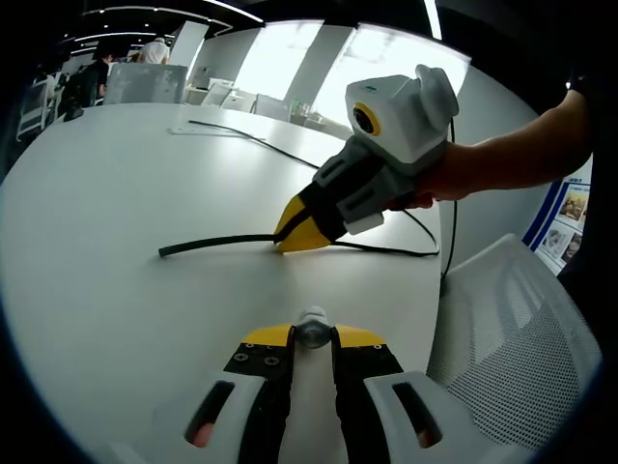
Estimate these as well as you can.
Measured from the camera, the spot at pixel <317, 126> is 2508 mm away.
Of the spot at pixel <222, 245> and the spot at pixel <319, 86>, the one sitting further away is the spot at pixel <319, 86>.
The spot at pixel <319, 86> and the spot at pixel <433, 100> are 3342 mm apart.
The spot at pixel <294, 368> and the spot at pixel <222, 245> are 119 mm apart.
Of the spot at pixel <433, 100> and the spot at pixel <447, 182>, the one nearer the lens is the spot at pixel <433, 100>.
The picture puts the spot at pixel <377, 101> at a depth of 106 mm.
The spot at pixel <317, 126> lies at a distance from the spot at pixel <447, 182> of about 2755 mm.
